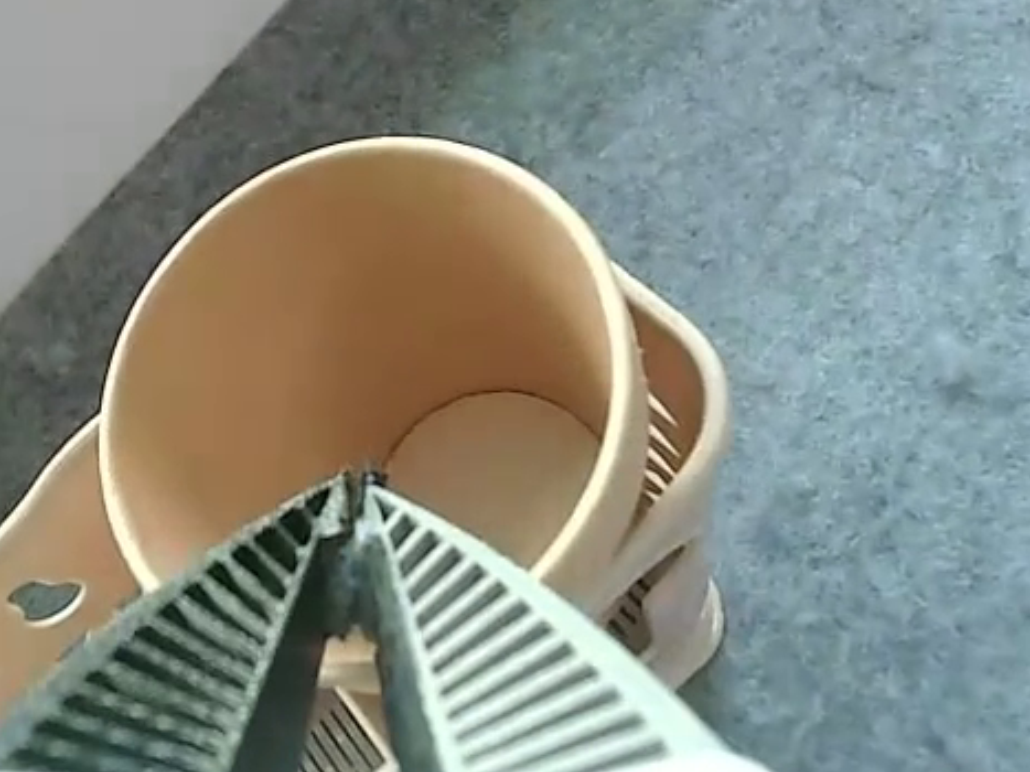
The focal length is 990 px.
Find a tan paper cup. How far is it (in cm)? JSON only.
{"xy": [334, 270], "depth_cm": 16.5}
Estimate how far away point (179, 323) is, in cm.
15.4
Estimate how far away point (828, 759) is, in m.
0.25
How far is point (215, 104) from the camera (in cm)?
42.1
